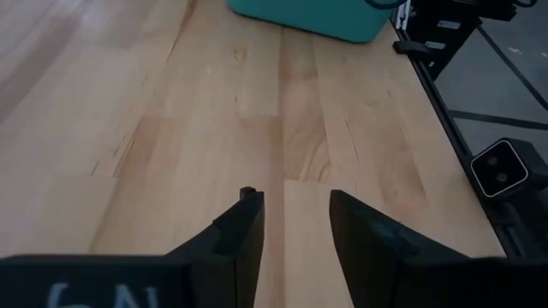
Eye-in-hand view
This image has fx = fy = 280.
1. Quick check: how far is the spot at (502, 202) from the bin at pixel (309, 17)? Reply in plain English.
My estimate is 0.333 metres.
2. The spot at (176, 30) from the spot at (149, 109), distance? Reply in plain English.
My estimate is 0.161 metres.
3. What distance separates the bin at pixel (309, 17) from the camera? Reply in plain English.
I'd say 0.406 metres.
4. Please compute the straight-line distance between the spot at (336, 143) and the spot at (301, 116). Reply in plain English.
Estimated: 0.050 metres.
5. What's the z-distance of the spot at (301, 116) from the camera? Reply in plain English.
Close to 0.315 metres.
